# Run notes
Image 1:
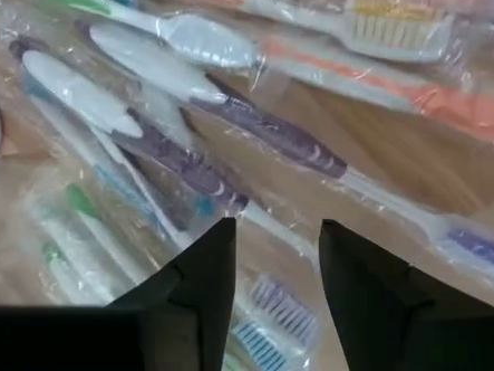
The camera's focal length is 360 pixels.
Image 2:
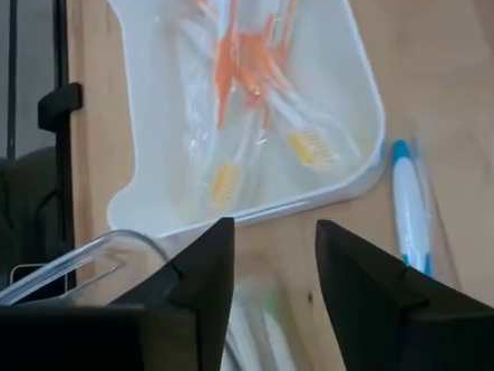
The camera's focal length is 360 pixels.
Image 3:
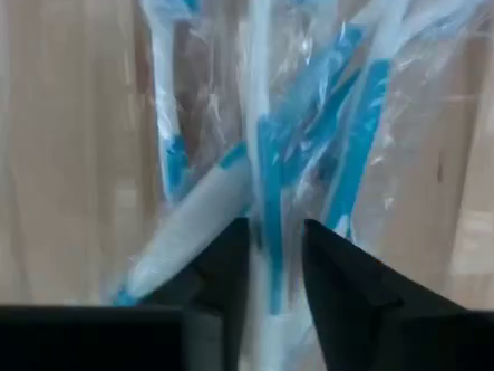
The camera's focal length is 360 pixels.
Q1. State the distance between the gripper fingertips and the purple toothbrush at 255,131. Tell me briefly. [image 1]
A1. The gap from the gripper tips to the purple toothbrush at 255,131 is around 46 millimetres.

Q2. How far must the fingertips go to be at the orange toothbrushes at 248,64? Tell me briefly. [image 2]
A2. The gap between the jaw tips and the orange toothbrushes at 248,64 is about 172 millimetres.

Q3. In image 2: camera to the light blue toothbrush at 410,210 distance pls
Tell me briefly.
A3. The distance between the lens and the light blue toothbrush at 410,210 is 189 millimetres.

